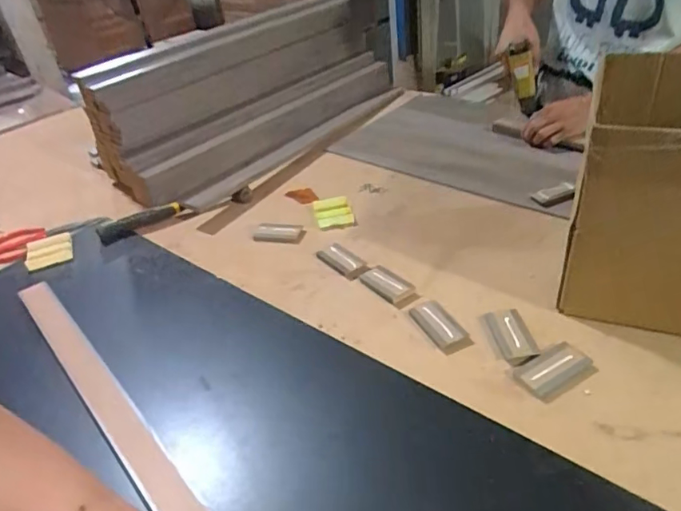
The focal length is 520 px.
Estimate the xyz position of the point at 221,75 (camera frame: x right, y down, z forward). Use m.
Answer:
(-0.243, -0.369, 1.067)

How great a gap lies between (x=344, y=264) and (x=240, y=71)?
505 mm

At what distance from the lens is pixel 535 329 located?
62.9 cm

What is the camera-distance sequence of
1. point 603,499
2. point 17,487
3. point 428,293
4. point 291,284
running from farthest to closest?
point 291,284
point 428,293
point 603,499
point 17,487

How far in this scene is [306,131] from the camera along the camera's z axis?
0.853 m

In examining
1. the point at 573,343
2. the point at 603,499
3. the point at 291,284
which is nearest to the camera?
the point at 603,499

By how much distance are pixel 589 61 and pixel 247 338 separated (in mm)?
1094

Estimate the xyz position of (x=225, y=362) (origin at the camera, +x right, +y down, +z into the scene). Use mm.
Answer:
(-172, 160, 782)

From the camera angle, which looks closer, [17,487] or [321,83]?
[17,487]

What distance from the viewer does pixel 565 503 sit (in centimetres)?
46.6

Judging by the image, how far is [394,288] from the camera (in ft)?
2.406

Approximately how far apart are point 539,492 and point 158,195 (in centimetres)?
83.7

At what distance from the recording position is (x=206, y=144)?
95.5 cm

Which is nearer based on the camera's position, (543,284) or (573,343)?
(573,343)

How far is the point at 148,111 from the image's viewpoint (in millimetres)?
951

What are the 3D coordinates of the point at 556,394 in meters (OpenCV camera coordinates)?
(0.229, 0.147, 0.552)

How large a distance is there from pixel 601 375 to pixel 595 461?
0.103 m

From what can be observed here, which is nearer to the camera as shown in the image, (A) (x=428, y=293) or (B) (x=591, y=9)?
(A) (x=428, y=293)

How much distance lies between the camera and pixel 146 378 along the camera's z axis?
2.650ft

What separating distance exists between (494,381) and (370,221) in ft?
1.455

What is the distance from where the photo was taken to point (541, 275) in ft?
2.624

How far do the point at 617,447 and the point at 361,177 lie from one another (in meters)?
0.551

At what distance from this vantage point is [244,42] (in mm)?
1070
